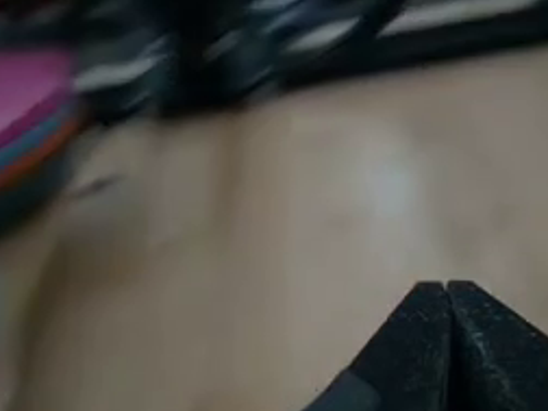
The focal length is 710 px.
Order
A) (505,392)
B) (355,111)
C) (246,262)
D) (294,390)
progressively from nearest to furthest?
1. (505,392)
2. (294,390)
3. (246,262)
4. (355,111)

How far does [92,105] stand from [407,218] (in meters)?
0.384

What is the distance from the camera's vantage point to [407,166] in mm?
495

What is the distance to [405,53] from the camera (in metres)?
0.659

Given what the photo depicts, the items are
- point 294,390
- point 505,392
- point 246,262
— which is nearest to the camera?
point 505,392

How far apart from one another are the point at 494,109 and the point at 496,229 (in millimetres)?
176

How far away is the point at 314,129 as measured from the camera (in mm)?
583

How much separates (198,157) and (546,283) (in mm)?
314

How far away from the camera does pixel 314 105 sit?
63.3 centimetres

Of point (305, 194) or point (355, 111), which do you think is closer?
point (305, 194)

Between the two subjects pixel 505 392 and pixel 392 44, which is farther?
pixel 392 44

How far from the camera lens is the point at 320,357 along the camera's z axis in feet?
1.125

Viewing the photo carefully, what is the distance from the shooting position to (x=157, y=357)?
1.219 ft

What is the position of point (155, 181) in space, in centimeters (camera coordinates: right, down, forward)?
(-8.7, -1.8, 55.8)

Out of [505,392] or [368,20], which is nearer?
[505,392]

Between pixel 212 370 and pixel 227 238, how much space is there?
0.409 ft

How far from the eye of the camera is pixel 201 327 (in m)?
0.386

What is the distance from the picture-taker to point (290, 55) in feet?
2.280

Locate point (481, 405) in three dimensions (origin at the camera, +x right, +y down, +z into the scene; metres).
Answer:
(0.024, 0.023, 0.078)

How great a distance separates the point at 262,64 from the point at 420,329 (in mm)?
611

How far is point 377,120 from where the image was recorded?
57.6cm

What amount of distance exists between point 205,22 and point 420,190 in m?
0.272

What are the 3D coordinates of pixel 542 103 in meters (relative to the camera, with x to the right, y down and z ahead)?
(0.216, -0.083, 0.541)
